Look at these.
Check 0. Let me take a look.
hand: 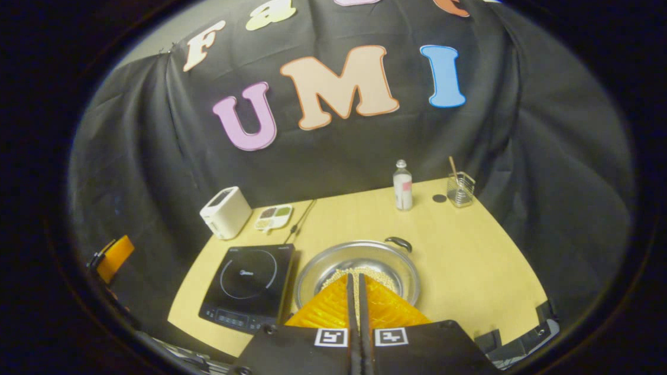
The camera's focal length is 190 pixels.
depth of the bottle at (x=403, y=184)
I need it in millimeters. Around 574 millimeters.
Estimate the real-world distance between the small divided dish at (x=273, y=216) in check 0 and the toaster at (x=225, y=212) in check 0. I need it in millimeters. Around 210 millimeters.
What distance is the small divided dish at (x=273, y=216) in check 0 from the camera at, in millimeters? Around 772 millimeters.
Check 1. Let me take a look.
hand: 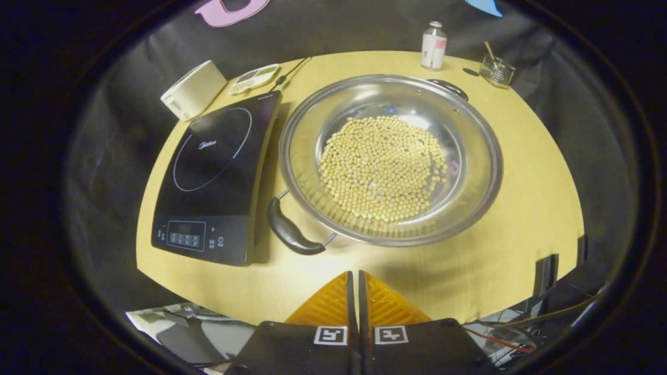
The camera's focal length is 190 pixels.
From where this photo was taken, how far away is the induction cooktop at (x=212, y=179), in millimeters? Around 259 millimeters.
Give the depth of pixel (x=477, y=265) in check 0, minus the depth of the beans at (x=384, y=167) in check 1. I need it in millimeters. 74 millimeters.
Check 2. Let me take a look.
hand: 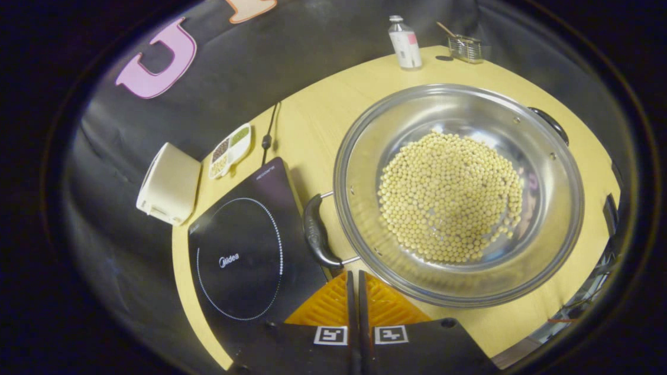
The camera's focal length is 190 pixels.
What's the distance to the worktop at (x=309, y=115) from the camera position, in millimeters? Around 395 millimeters.
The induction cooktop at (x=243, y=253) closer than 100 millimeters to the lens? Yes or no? No.
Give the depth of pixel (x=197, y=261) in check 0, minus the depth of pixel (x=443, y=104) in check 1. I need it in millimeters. 367 millimeters.
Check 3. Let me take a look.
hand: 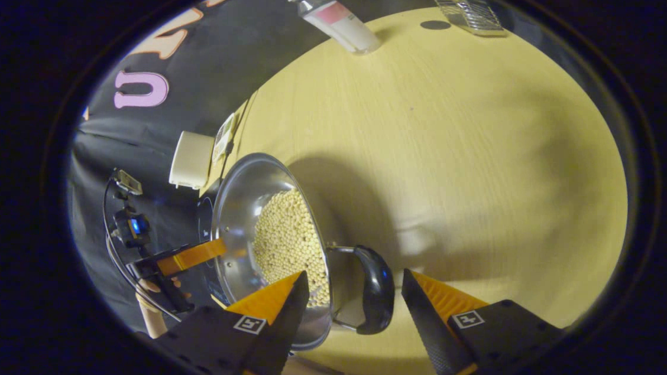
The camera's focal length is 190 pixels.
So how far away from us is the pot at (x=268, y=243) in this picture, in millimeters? Around 292 millimeters.
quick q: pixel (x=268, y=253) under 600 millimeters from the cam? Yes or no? Yes.
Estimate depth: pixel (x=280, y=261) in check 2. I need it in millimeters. Around 191 millimeters.
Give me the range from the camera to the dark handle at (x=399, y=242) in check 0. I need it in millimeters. Around 468 millimeters.
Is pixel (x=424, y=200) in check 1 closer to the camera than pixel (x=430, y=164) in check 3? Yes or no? No.
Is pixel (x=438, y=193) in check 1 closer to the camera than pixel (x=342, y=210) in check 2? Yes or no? No.
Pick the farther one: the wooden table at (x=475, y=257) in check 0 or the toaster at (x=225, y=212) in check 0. The toaster.
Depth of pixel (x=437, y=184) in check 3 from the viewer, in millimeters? Around 156 millimeters.
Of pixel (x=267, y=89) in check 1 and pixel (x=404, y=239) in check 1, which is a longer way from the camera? Pixel (x=267, y=89) in check 1.
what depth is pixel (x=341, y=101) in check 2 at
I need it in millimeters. Around 379 millimeters.
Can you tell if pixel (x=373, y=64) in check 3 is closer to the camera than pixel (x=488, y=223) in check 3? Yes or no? No.
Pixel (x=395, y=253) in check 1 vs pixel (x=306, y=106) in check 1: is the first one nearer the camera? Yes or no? Yes.
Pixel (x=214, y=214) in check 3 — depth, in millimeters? Around 288 millimeters.
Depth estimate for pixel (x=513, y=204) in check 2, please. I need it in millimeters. Around 152 millimeters.
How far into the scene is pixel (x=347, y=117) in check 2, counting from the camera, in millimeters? Around 339 millimeters.
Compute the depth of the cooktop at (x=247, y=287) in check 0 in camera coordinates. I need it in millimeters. Around 410 millimeters.
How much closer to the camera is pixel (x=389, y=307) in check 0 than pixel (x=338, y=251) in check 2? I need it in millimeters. 132 millimeters.
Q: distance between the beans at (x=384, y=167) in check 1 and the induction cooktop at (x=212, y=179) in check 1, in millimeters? Around 266 millimeters.
